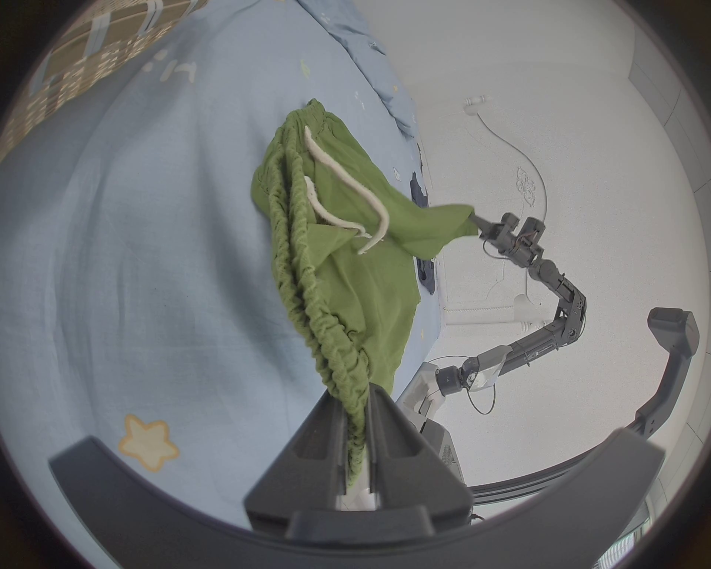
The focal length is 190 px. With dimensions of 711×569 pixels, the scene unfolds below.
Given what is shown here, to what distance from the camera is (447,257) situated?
94.4 cm

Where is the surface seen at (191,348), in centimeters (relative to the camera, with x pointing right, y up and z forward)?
(-9.7, -3.8, 9.0)

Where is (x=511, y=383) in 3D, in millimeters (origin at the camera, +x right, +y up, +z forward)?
(629, -395, 586)

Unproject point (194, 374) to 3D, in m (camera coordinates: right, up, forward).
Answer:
(-0.096, -0.054, 0.088)

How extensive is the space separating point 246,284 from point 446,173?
118.8cm

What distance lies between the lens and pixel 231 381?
10.8 cm

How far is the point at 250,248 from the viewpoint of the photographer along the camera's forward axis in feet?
0.43

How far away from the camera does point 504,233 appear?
0.37m

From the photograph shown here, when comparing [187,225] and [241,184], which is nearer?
[187,225]

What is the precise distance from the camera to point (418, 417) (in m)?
0.32

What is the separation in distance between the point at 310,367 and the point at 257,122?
0.772 ft

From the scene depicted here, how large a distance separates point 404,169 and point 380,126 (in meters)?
0.19

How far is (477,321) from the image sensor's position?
861 millimetres

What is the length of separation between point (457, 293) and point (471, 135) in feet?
3.08

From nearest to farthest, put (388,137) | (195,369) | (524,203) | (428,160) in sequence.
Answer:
1. (195,369)
2. (388,137)
3. (524,203)
4. (428,160)

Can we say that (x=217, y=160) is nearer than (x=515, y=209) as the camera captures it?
Yes

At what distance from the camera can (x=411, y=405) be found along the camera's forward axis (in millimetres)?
392

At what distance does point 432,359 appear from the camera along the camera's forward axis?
0.69 meters

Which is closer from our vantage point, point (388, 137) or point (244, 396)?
point (244, 396)

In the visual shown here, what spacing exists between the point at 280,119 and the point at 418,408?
591mm

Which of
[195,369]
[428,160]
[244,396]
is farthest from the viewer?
[428,160]

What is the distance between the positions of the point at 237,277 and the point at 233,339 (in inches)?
1.68

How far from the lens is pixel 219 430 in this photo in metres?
0.09
